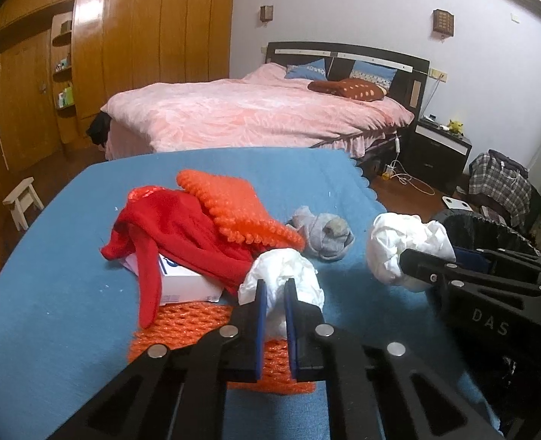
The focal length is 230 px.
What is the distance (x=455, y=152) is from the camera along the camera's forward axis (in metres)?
1.280

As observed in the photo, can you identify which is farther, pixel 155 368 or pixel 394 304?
pixel 394 304

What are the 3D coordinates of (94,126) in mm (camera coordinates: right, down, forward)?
(-1286, -687, 1229)

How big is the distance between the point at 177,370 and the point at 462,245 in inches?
16.17

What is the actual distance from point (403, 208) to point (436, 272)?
1.350 metres

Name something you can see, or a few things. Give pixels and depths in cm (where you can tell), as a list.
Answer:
- red cloth (176, 233): 15.8 cm
- blue table (47, 309)
- grey sock (328, 237): 21.8 cm
- orange mesh (184, 328)
- white box (184, 282): 15.0 cm
- orange mat (233, 206): 18.1 cm

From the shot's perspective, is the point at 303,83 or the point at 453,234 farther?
the point at 303,83

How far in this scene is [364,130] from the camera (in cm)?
106.4

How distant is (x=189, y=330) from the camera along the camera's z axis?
146 millimetres

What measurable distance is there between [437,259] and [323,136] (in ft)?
2.643

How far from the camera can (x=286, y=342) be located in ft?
0.474

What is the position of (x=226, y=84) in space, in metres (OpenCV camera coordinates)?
(-0.353, -1.087, 1.618)

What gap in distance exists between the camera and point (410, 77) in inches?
59.01

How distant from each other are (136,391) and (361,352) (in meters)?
0.074

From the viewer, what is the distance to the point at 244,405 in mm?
114

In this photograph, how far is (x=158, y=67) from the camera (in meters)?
2.279

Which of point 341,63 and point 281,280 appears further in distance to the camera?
point 341,63

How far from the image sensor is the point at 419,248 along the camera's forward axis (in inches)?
5.54
